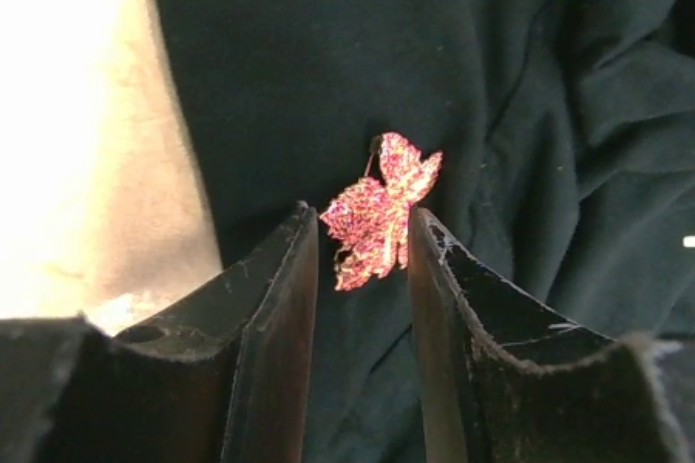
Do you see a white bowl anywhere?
no
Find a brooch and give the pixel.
<382, 209>
